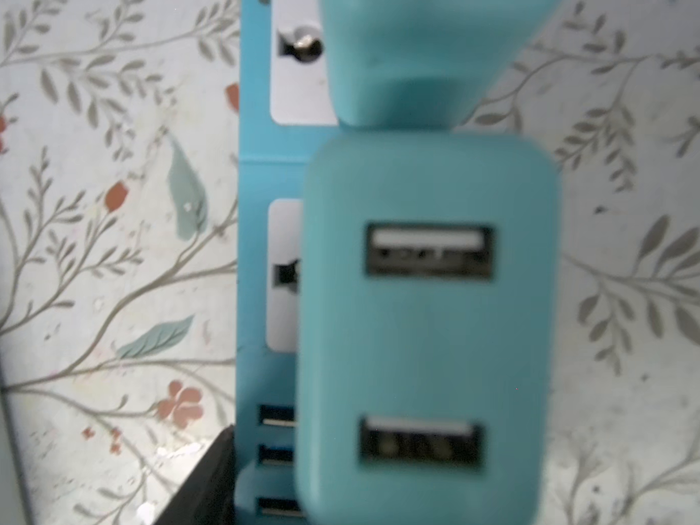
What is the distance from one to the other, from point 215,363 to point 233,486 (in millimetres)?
38

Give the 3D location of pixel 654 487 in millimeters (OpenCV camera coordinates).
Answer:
(96, 66, 115)

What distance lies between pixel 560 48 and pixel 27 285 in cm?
18.6

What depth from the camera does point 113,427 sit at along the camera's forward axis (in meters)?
0.115

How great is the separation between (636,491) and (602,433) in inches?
0.81

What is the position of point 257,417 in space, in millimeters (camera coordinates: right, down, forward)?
(-23, 35, 83)

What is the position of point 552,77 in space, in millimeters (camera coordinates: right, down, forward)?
(61, -52, 105)

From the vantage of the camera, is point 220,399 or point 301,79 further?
point 220,399

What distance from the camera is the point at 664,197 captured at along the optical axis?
0.352ft

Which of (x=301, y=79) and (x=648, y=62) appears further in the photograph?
(x=648, y=62)

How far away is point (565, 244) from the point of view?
4.28 inches

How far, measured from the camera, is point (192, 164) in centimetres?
10.8

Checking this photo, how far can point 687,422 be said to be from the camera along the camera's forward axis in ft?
0.371

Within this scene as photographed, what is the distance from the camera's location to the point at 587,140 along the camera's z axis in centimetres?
10.6

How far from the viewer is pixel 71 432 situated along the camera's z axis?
0.115 m

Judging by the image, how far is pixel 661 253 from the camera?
0.357 ft

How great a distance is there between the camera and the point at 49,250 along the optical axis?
0.361 feet

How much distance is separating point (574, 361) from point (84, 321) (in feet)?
0.526

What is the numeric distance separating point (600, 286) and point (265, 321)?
10.2cm
